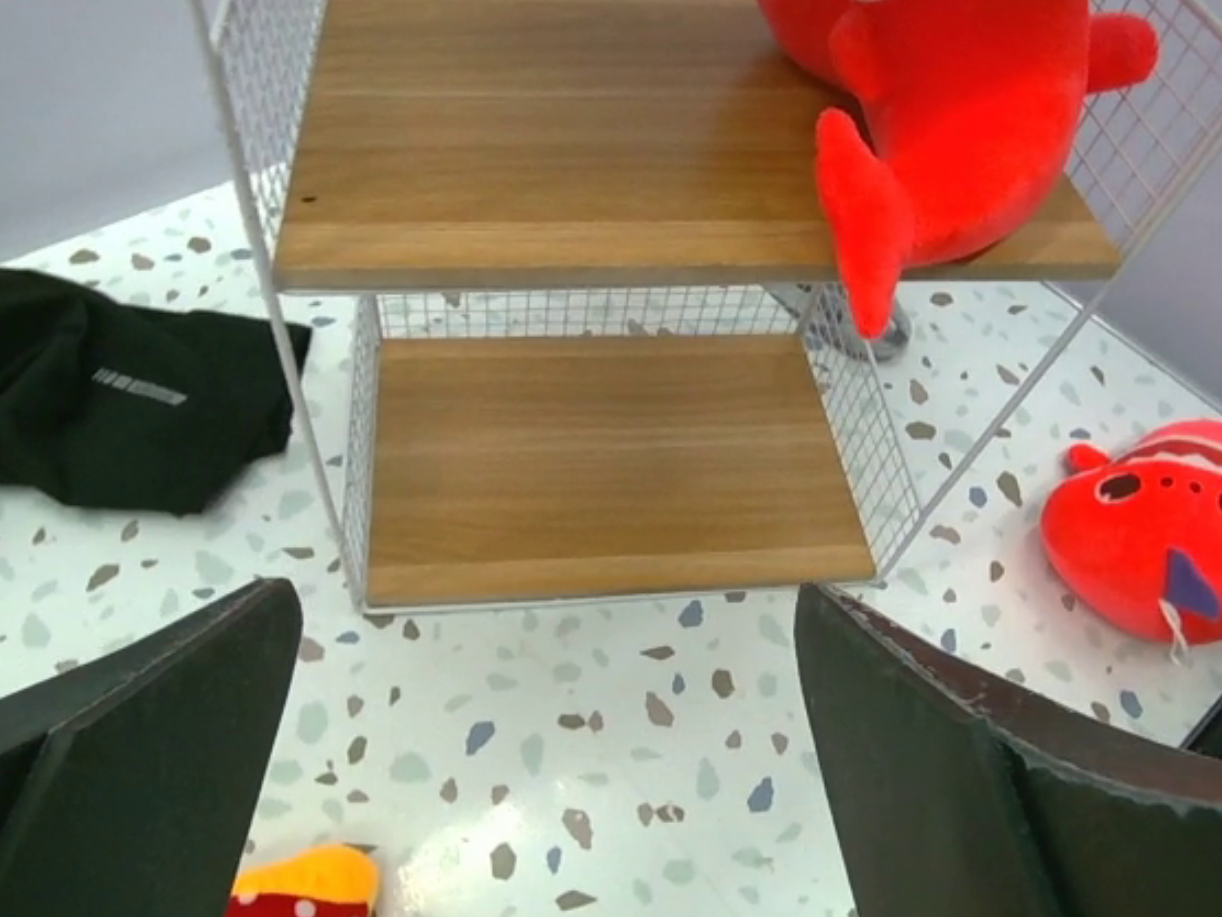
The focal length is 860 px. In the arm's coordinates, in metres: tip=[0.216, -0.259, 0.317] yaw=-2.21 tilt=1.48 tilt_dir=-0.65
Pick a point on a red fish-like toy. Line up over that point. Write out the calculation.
Red fish-like toy: pixel (1161, 531)
Where the gripper would land: (524, 907)
Gap right in the picture ≈ 0.327 m
Gap up in the picture ≈ 0.166 m
Picture right, in the arm's axes = (cos(yaw), sin(yaw)) = (cos(-2.21), sin(-2.21)) = (-0.597, -0.803)
Picture up, in the arm's axes = (-sin(yaw), cos(yaw)) = (0.803, -0.597)
Move = gap right × picture right + gap up × picture up = 0.327 × (-0.597, -0.803) + 0.166 × (0.803, -0.597) = (-0.062, -0.362) m
New position = tip + move = (0.216, -0.259) + (-0.062, -0.362) = (0.154, -0.621) m
Length of the move = √((-0.062)² + (-0.362)²) = 0.367 m
Lined up already (within 0.02 m)? 0.367 ≥ 0.02, so no
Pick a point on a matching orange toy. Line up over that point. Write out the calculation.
Matching orange toy: pixel (961, 34)
Where the gripper would land: (524, 907)
Gap right in the picture ≈ 0.126 m
Gap up in the picture ≈ 0.199 m
Picture right, in the arm's axes = (cos(yaw), sin(yaw)) = (cos(-2.21), sin(-2.21)) = (-0.597, -0.803)
Picture up, in the arm's axes = (-sin(yaw), cos(yaw)) = (0.803, -0.597)
Move = gap right × picture right + gap up × picture up = 0.126 × (-0.597, -0.803) + 0.199 × (0.803, -0.597) = (0.085, -0.220) m
New position = tip + move = (0.216, -0.259) + (0.085, -0.220) = (0.301, -0.479) m
Length of the move = √(0.085² + (-0.220)²) = 0.236 m
Lined up already (within 0.02 m)? 0.236 ≥ 0.02, so no
